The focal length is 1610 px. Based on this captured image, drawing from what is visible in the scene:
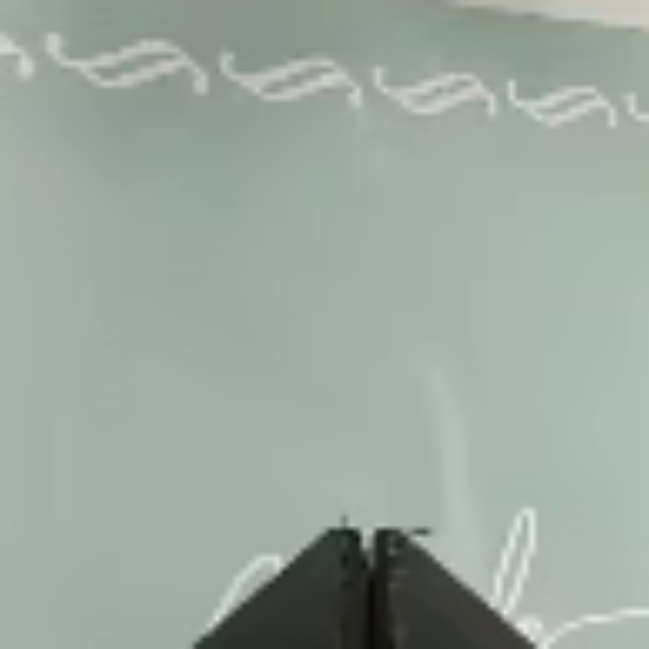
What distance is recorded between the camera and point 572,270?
348 millimetres

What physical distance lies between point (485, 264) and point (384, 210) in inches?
1.09

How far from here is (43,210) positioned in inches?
11.12

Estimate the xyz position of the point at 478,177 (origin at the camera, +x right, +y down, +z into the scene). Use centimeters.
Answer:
(3.2, -3.1, 33.4)

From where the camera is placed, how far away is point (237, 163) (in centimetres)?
30.3

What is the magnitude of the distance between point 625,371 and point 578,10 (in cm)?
8.0

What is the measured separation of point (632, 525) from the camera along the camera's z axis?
1.175 ft

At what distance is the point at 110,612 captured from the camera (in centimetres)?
28.9

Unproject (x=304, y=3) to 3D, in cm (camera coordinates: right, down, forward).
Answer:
(-0.4, -6.2, 31.1)

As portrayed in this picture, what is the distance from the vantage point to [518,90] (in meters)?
0.339

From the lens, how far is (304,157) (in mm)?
311

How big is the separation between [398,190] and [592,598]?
0.102 meters

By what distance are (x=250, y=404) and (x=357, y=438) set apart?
0.026 meters

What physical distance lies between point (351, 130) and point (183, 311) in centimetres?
5.1

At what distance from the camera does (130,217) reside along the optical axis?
0.955 ft

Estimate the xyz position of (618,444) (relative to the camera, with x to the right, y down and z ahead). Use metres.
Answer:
(0.066, 0.027, 0.356)

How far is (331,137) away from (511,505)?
0.088 meters

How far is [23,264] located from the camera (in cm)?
28.0
